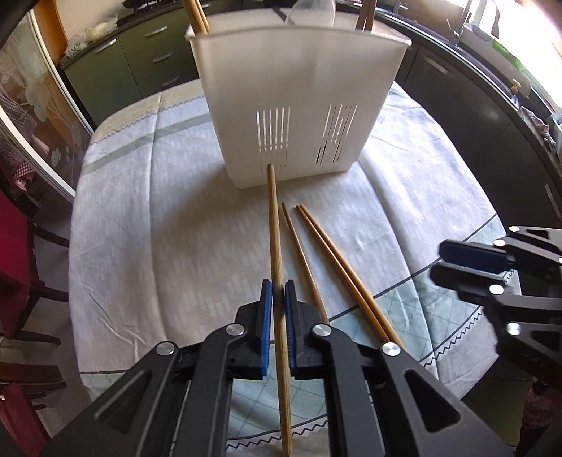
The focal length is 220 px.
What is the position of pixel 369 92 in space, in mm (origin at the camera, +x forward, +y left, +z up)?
(132, -65, 100)

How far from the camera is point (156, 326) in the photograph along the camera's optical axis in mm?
165

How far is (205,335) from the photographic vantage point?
165 millimetres

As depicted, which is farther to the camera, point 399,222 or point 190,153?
point 190,153

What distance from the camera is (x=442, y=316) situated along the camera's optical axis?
172 mm

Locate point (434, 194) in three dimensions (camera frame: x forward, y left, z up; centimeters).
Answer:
(23.0, -19.3, 4.3)

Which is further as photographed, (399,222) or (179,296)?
(399,222)

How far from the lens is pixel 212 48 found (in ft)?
0.268

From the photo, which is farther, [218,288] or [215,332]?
[218,288]

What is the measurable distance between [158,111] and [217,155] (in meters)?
0.168

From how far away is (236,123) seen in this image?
14.0 cm

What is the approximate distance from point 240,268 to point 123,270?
12.7 cm

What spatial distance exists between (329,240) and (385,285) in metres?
0.069

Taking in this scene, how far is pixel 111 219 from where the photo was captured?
8.09 inches

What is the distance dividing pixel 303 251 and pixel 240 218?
6.7 centimetres

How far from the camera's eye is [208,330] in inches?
6.58

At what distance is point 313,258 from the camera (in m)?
0.196

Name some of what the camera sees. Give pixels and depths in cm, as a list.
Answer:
- light wooden chopstick (276, 249): 13.4 cm
- pale patterned tablecloth (152, 231): 20.1 cm
- white slotted utensil holder (297, 101): 13.3 cm
